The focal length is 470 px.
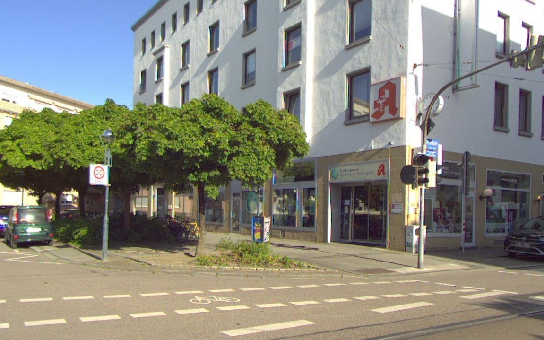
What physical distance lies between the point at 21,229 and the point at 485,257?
17305mm

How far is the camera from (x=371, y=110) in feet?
64.6

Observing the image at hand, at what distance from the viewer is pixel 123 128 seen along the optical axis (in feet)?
46.3

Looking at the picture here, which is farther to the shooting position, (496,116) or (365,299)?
(496,116)

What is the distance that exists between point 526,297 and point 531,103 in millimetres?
18358

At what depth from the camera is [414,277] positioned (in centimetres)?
1174

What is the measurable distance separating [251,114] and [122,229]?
32.5 feet

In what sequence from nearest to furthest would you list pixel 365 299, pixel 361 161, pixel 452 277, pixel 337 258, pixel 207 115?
1. pixel 365 299
2. pixel 452 277
3. pixel 207 115
4. pixel 337 258
5. pixel 361 161

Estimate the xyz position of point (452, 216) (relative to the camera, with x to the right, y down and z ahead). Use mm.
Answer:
(7956, 2037, 21422)

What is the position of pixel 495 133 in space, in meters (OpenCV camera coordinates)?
(10.11, -1.56, 22.58)

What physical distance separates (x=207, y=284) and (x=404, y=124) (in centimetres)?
1190

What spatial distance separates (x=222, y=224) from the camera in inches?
1136

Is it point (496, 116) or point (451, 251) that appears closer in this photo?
point (451, 251)

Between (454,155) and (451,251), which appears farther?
(454,155)

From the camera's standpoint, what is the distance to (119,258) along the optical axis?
13070 millimetres

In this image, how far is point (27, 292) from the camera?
752 centimetres

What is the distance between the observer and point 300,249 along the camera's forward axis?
1683cm

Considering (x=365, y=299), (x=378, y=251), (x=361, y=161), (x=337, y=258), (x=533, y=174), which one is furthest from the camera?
(x=533, y=174)

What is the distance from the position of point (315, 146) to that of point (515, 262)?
9.68 metres

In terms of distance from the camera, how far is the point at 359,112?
68.5ft

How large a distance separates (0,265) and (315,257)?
8882mm

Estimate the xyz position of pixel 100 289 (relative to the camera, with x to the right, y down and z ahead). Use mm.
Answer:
(-3287, 2185, 8521)

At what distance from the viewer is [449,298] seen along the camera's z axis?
8631mm
